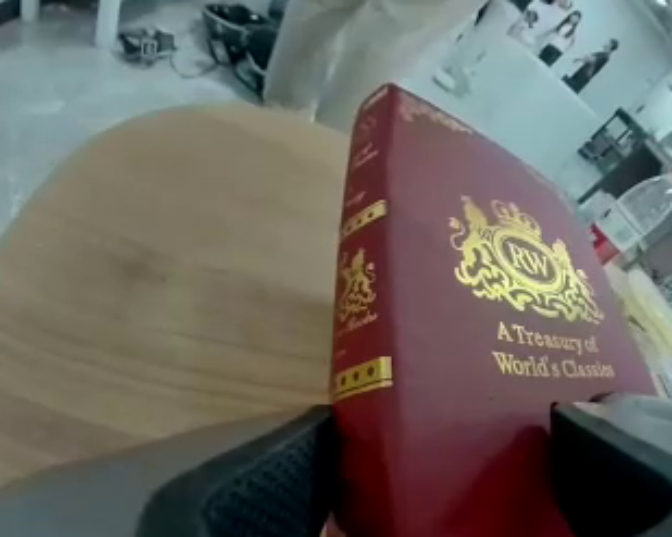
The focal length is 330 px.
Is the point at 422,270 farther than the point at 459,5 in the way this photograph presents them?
No

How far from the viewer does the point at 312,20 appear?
0.694 meters

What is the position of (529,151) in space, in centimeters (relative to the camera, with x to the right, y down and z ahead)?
(155.4, -99.1, 227.8)

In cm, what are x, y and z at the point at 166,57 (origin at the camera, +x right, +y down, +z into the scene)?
(-64.8, -72.2, 105.6)

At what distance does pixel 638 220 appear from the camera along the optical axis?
11.84 inches

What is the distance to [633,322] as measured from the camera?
11.69 inches

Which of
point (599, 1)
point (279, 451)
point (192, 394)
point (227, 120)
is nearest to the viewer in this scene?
point (279, 451)

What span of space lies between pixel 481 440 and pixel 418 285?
4.7cm

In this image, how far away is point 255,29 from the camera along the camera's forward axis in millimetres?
1093

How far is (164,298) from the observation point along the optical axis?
20.4 centimetres

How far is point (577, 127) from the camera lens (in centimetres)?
199.1

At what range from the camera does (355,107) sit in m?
0.706

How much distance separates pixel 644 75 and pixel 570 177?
3541 millimetres

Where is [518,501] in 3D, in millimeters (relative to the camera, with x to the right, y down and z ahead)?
(45, 66, 71)

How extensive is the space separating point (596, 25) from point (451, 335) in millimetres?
5976

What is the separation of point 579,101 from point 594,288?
8.907 ft

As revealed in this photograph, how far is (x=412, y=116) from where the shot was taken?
12.4 cm

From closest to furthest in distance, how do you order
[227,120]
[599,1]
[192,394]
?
[192,394]
[227,120]
[599,1]

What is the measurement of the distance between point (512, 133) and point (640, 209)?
7.729ft

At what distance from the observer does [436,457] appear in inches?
2.85

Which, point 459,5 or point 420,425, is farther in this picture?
point 459,5

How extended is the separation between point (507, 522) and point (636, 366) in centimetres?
9.6
